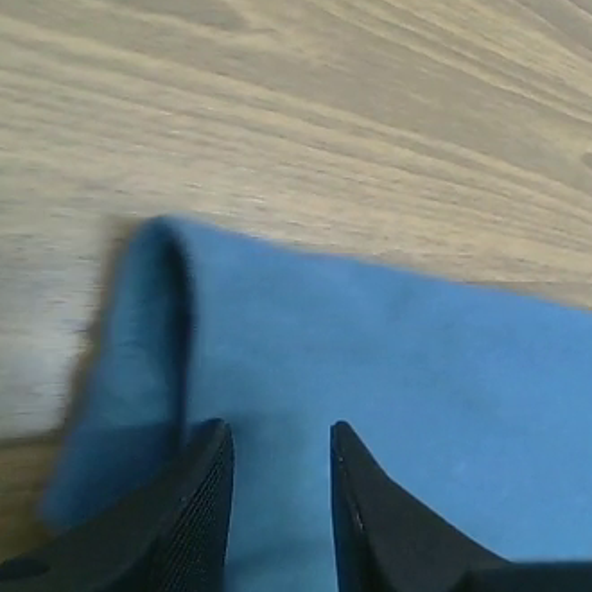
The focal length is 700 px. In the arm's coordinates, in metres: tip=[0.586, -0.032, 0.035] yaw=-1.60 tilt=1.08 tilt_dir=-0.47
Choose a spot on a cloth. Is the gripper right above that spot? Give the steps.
Cloth: at (565, 433)
Spot straight below the gripper: (238, 421)
Offset right in the image ≈ 0.139 m
Offset up in the image ≈ -0.011 m
Image right, in the arm's axes = (cos(yaw), sin(yaw)) = (cos(-1.60), sin(-1.60)) = (-0.029, -1.000)
Image up, in the arm's axes = (-sin(yaw), cos(yaw)) = (1.000, -0.029)
Move = offset right × image right + offset up × image up = 0.139 × (-0.029, -1.000) + (-0.011) × (1.000, -0.029) = (-0.015, -0.139) m
Goal = tip + move = (0.586, -0.032) + (-0.015, -0.139) = (0.571, -0.171) m
Distance to move = √((-0.015)² + (-0.139)²) = 0.140 m
Lined up (within 0.02 m)? 0.140 ≥ 0.02, so no
